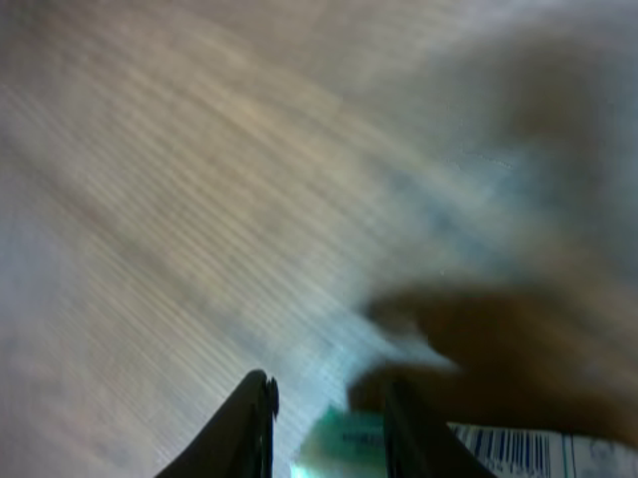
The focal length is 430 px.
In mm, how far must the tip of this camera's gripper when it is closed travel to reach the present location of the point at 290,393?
42

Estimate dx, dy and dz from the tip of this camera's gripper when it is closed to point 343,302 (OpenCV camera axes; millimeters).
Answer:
(3, -17, 23)

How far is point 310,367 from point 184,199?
6.6 centimetres

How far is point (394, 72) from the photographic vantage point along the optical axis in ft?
0.331

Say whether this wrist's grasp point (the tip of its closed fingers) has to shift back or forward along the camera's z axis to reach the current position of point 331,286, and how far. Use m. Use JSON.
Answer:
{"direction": "forward", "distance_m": 0.024}

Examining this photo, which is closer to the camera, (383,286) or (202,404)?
(383,286)

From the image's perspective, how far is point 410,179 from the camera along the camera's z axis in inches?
4.08

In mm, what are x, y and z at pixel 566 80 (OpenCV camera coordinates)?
(50, -32, 84)

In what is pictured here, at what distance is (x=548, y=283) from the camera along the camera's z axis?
0.092 m

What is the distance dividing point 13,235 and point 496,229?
19.5cm

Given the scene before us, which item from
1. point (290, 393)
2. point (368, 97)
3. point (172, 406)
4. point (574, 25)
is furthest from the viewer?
point (172, 406)

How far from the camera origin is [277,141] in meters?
0.119

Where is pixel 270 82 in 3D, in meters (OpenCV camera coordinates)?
(-0.013, -0.042, 0.117)

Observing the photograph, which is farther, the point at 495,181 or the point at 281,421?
the point at 281,421

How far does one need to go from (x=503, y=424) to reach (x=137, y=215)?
0.424 feet

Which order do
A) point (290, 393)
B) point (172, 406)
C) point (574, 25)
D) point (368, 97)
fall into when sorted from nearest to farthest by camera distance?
point (574, 25) → point (368, 97) → point (290, 393) → point (172, 406)

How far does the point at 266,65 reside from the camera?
11.7 centimetres

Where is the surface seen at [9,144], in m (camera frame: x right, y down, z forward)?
(-0.125, -0.039, 0.180)

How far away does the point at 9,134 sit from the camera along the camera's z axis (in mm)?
179

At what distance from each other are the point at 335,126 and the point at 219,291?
6.5 centimetres

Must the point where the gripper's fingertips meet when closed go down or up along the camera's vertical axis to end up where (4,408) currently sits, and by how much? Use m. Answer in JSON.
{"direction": "down", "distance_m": 0.051}

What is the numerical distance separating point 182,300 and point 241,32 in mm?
86

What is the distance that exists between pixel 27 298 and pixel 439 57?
19.5cm

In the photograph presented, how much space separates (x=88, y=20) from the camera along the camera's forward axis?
0.481 ft

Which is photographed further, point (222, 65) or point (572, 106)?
point (222, 65)

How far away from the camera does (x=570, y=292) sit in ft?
0.298

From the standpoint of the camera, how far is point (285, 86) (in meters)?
0.115
